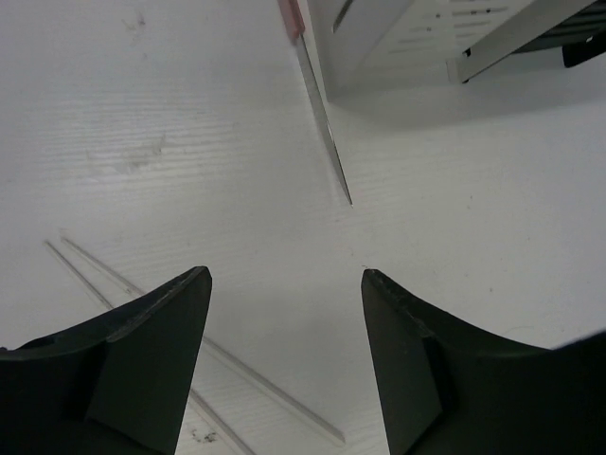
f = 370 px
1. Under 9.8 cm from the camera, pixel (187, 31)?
no
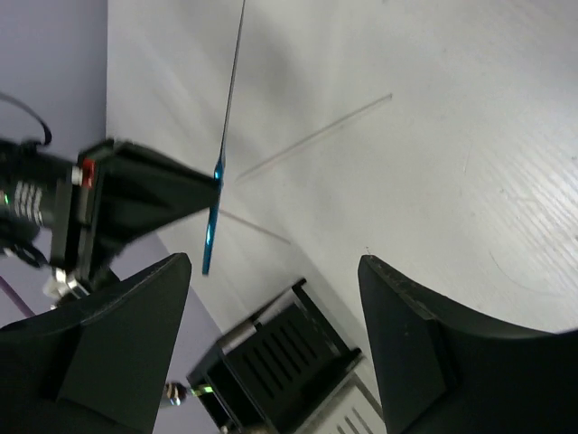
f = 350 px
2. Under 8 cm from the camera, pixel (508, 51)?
no
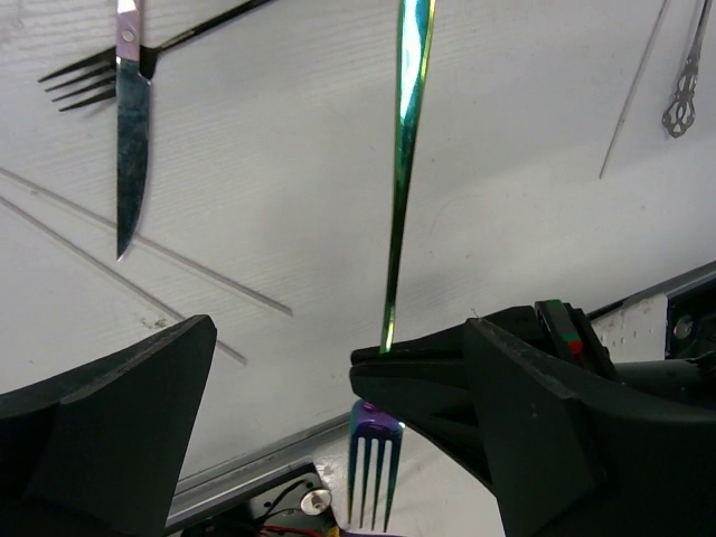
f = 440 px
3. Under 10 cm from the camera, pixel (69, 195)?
no
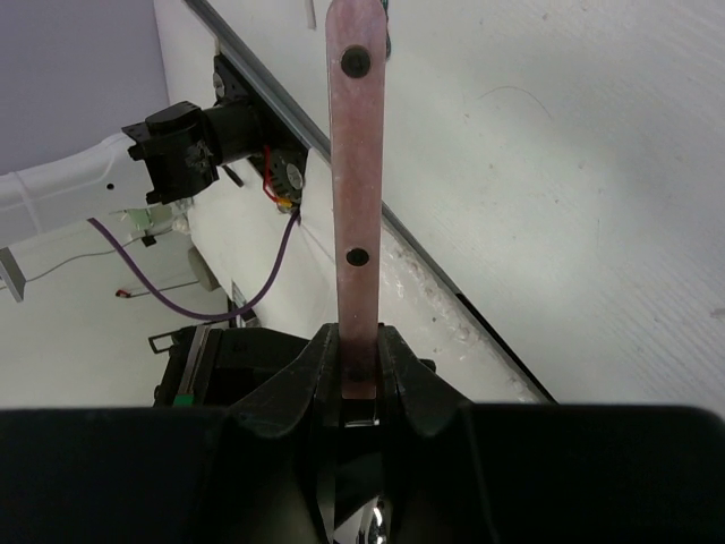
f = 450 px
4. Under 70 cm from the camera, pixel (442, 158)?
yes
